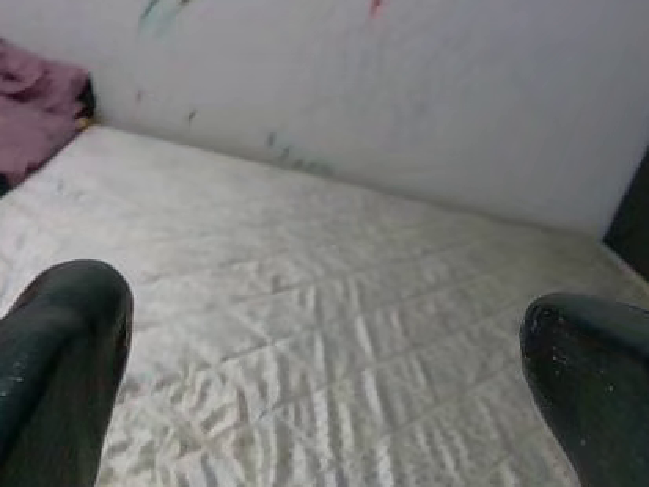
[request] Am I right that the spot at <623, 456> is closer to the camera than the spot at <407, 266>, or not? True or false?
[reply] true
[request] Work out how far the spot at <90, 157> is from the spot at <38, 186>. Report lengths in centimeters. Round it. Tell me briefly.
[reply] Looks like 18 cm.
[request] Estimate how far from the lens the spot at <90, 157> is. Report lengths in centimeters. Round it. Tell me briefly.
[reply] The depth is 118 cm.
